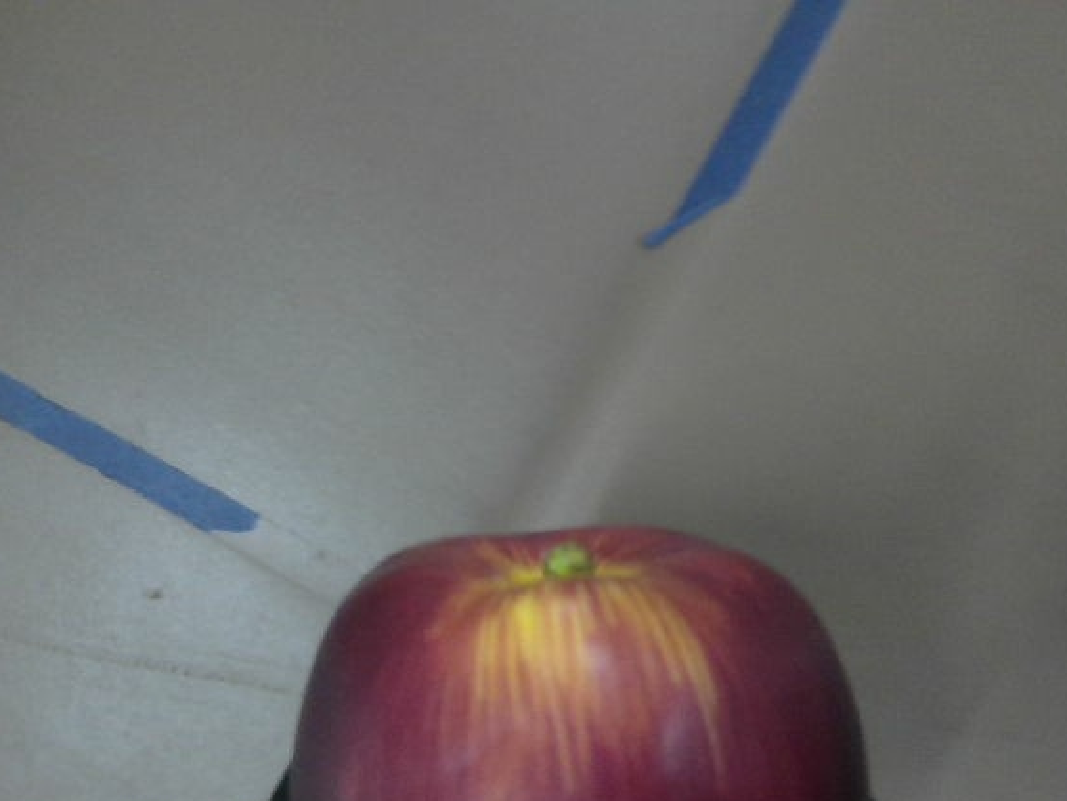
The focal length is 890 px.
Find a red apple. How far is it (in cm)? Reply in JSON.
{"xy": [574, 721], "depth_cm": 11.7}
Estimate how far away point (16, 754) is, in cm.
21.9
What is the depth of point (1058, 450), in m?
0.186
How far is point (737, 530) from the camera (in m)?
0.195
